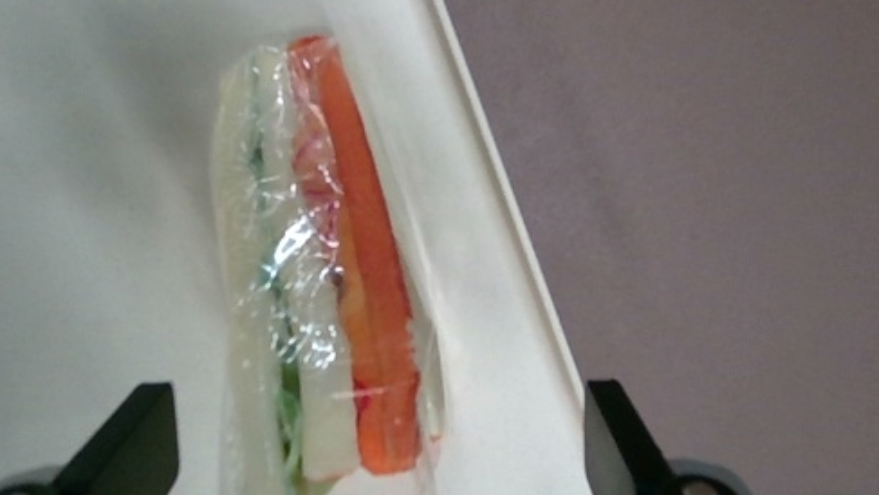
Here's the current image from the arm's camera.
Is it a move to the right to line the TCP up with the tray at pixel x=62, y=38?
no

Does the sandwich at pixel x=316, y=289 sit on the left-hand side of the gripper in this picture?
yes

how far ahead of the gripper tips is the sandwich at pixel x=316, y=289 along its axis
Close to 0.036 metres.

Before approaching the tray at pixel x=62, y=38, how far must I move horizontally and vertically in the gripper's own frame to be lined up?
Move 0.116 metres left and 0.080 metres up.

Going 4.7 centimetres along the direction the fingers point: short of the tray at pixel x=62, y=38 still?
yes

